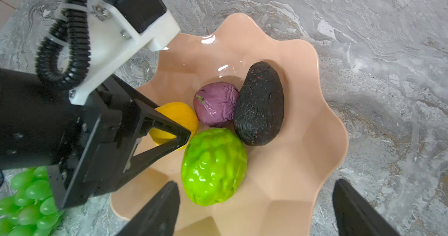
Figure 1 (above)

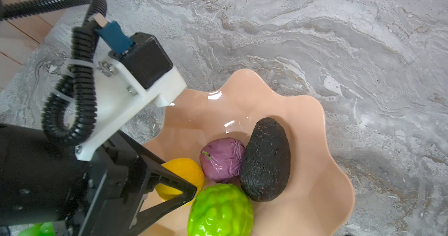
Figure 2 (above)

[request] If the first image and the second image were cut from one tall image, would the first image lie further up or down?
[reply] down
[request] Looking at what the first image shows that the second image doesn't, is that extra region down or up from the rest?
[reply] down
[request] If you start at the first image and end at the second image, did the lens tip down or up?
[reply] up
